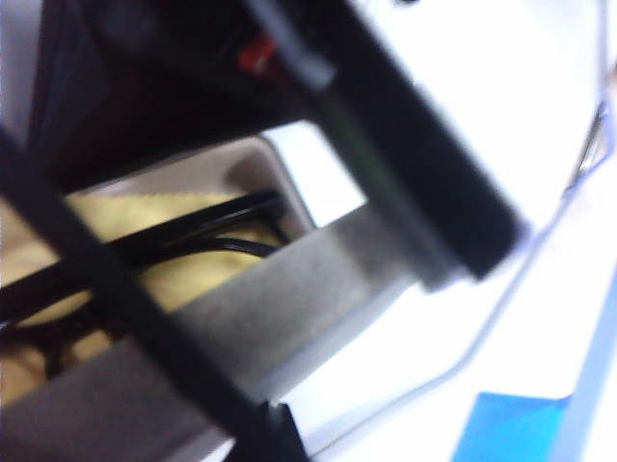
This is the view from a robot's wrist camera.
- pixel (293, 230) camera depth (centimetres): 17.5
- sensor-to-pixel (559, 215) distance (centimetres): 27.5
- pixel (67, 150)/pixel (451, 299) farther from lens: pixel (451, 299)
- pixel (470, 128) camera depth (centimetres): 24.0
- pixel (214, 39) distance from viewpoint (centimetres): 7.1
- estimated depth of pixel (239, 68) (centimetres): 7.4
